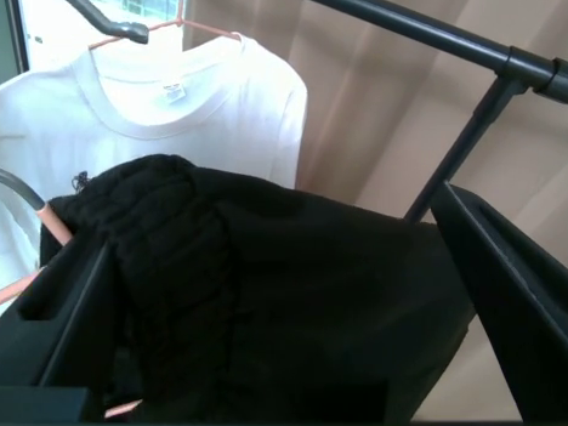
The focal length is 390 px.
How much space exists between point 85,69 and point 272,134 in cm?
27.3

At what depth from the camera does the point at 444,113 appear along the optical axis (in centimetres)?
60.5

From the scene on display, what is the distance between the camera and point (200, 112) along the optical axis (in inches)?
22.30

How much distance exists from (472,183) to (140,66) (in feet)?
1.798

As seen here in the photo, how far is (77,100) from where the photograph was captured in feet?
1.471

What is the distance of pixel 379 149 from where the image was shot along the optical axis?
67.2 cm

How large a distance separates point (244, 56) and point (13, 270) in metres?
0.446

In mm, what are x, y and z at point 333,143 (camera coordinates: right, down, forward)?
(84, -119, 677)

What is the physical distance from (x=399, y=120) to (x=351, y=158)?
10.5cm

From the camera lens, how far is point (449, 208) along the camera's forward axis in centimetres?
13.8

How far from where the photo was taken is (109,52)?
0.428m

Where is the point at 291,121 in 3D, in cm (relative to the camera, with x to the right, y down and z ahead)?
(1.2, -13.9, 59.9)

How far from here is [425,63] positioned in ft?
1.830

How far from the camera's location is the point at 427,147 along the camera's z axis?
2.139 feet

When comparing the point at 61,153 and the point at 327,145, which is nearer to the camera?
the point at 61,153

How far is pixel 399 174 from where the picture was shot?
0.700 metres

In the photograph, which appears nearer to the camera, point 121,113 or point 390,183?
point 121,113

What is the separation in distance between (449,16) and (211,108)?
33.9cm

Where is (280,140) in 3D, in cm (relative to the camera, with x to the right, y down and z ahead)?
(-0.5, -11.3, 60.9)

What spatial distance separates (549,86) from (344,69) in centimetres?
29.4

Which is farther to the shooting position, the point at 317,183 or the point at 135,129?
the point at 317,183
